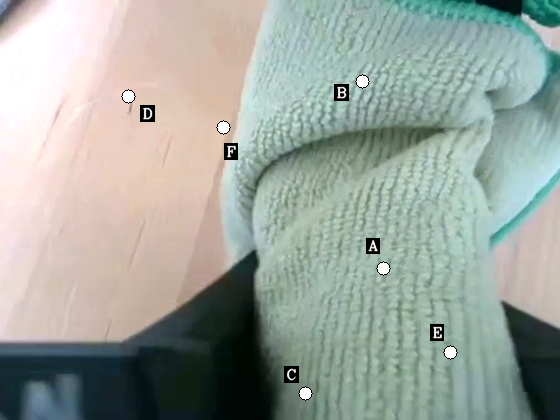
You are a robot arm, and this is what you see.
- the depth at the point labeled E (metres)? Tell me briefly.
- 0.060 metres.
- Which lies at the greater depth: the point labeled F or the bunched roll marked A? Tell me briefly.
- Probably the point labeled F.
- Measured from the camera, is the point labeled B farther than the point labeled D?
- no
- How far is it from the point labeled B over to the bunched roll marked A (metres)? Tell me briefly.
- It's about 0.040 metres.
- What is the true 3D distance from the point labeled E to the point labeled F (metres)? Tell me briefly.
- Just about 0.088 metres.
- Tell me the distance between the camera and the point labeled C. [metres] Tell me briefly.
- Around 0.067 metres.
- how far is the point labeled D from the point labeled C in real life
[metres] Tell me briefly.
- Just about 0.102 metres.
